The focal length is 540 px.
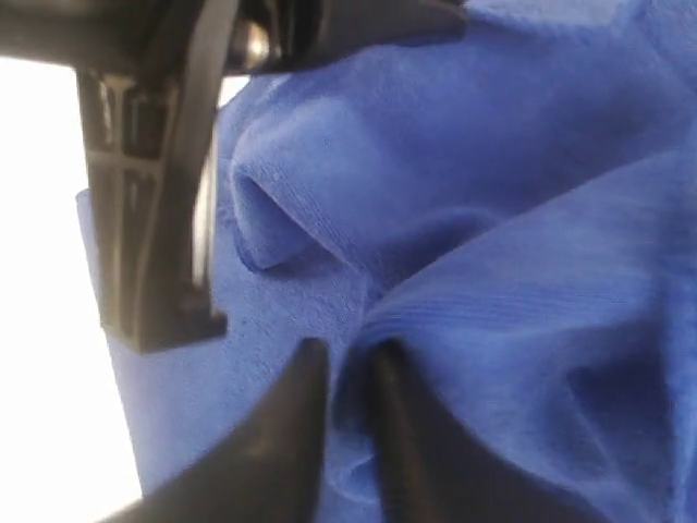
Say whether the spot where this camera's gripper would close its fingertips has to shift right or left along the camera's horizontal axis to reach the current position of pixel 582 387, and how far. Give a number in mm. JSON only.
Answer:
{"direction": "right", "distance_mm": 57}

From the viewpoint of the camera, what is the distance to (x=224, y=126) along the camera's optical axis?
230 millimetres

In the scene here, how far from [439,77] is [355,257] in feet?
0.188

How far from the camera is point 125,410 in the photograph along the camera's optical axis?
241mm

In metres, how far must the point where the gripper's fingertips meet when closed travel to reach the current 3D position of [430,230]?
0.053

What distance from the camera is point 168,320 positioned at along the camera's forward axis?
0.347 feet

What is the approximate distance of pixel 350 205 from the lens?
0.151 m

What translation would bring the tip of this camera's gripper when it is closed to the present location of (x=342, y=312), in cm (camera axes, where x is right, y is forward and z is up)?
(-0.1, 5.8, 0.7)

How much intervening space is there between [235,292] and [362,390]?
11.2 cm

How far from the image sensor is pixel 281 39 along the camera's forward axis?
0.099m

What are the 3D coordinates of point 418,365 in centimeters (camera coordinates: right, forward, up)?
(1.5, 11.2, -2.7)

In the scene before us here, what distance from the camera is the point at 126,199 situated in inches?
3.77

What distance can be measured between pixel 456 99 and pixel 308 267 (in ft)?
0.245

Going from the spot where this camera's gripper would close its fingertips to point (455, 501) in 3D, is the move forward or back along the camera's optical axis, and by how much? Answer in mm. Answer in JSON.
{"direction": "back", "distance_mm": 57}

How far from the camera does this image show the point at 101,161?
0.319 feet

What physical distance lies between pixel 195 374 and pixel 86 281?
0.091 metres

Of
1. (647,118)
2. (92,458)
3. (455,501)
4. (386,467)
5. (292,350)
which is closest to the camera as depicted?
(455,501)

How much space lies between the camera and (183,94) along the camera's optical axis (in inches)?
3.34

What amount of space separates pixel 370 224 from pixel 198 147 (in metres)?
0.070

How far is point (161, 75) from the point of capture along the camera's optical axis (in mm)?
84

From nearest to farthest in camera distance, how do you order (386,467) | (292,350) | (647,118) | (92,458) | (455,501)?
1. (455,501)
2. (386,467)
3. (647,118)
4. (292,350)
5. (92,458)

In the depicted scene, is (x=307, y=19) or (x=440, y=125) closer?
(x=307, y=19)

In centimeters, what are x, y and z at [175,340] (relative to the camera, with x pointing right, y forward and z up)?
(-3.5, 10.9, -2.1)

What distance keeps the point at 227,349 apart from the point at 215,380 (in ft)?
0.046

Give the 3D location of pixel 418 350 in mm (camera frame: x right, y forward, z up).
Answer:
(15, 111, -23)

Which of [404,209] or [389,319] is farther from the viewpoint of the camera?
[404,209]

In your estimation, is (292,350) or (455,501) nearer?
(455,501)
